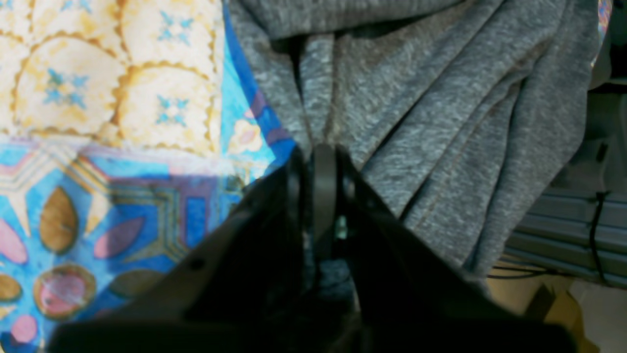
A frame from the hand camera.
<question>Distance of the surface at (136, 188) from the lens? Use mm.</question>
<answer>Depth: 78 millimeters.</answer>
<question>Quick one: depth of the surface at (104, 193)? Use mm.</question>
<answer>Its depth is about 74 millimeters.</answer>
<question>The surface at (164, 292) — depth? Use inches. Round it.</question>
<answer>Its depth is about 2 inches.</answer>
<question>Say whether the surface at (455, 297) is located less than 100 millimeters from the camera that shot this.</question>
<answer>Yes</answer>
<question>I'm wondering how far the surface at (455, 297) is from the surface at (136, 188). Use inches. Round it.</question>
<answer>Somewhere around 3 inches.</answer>
